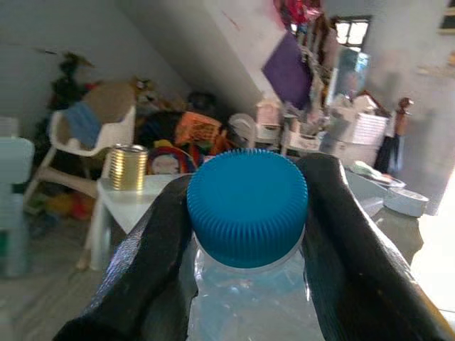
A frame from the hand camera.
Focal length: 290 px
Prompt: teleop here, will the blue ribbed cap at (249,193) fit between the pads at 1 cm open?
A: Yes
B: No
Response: B

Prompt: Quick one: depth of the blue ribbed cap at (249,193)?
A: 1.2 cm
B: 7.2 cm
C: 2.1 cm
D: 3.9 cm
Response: B

